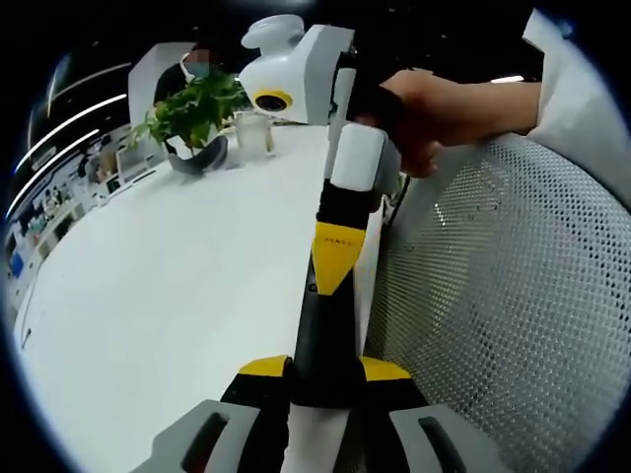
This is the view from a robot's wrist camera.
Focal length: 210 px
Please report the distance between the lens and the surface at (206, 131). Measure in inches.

Around 17.0 in

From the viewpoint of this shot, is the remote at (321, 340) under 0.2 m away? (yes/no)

Yes

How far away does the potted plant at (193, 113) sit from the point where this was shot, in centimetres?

Around 37.7 cm

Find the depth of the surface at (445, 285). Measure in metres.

Around 0.125 m

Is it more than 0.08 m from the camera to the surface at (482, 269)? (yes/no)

Yes

